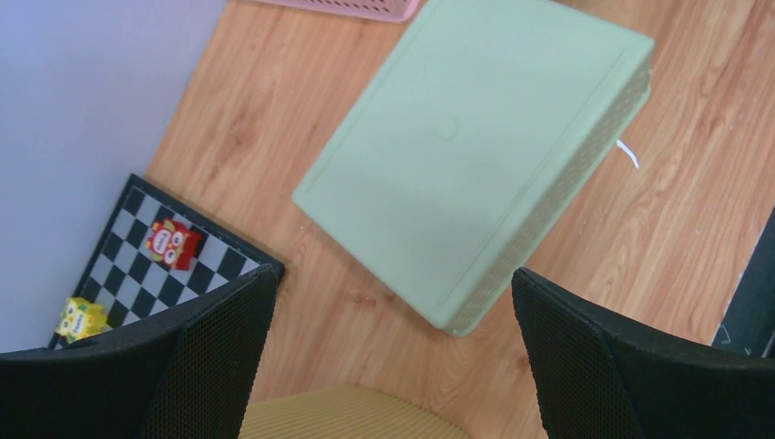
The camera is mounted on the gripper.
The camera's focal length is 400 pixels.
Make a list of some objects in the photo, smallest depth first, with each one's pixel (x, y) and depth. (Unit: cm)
light green plastic box: [484, 121], 31.7 cm
black and white checkerboard: [121, 276], 53.9 cm

